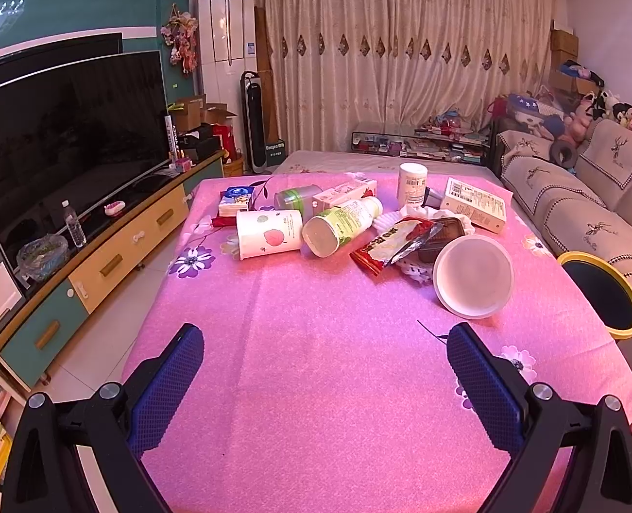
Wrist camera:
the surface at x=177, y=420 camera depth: 0.23 m.
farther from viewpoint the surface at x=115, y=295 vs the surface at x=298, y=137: The surface at x=298, y=137.
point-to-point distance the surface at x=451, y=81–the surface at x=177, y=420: 3.04 m.
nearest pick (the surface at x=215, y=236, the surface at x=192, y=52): The surface at x=215, y=236.
